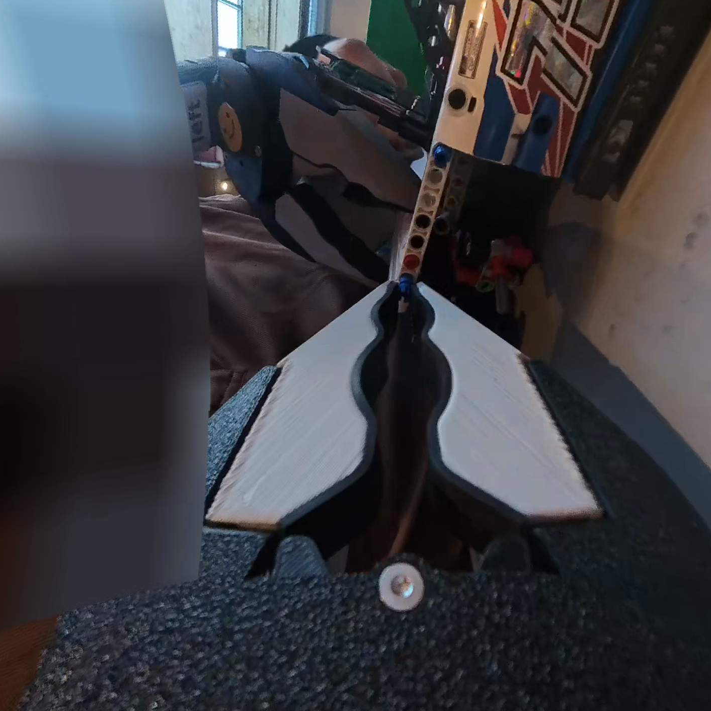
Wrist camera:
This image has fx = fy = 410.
With the surface at 701,241 set to zero depth, the surface at 248,165 sits at 16.4 cm.
The surface at 618,110 sits 8.8 cm from the camera.
Seen from the camera, the surface at 558,77 lies at a depth of 9.1 cm.
Out of the surface at 594,302 and the surface at 299,641, closest to the camera is the surface at 299,641.
